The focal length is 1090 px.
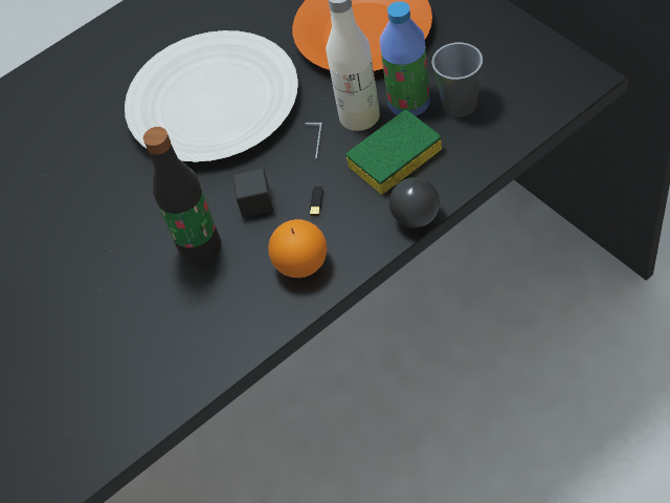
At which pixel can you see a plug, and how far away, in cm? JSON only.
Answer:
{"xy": [316, 200], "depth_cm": 151.3}

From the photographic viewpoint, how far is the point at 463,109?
61.36 inches

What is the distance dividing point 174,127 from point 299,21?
0.264 m

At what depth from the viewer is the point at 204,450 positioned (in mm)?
2049

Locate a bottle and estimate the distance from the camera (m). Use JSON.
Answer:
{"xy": [351, 69], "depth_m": 1.484}

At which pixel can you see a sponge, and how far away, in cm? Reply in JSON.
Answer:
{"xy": [394, 151], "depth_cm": 151.6}

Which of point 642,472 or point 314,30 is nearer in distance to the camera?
point 314,30

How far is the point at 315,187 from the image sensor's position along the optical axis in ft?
5.013

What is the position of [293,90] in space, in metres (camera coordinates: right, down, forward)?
(-0.061, -0.238, 1.618)

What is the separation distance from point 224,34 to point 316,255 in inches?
18.91

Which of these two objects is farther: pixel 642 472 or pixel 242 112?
pixel 642 472

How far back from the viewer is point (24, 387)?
4.630 feet

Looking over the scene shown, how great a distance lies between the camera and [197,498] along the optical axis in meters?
1.995

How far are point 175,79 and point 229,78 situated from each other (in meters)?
0.086

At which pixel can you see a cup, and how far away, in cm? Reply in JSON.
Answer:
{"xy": [458, 89], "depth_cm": 151.7}

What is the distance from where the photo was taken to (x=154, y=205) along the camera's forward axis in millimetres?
1556

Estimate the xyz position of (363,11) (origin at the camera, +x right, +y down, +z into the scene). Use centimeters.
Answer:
(4.5, -37.8, 172.2)

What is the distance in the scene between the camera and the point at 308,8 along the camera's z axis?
172.1 centimetres

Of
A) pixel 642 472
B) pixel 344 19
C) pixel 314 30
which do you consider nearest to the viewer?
pixel 344 19

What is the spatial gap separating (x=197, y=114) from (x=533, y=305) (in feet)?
2.723

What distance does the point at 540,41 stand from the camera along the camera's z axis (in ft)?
5.376
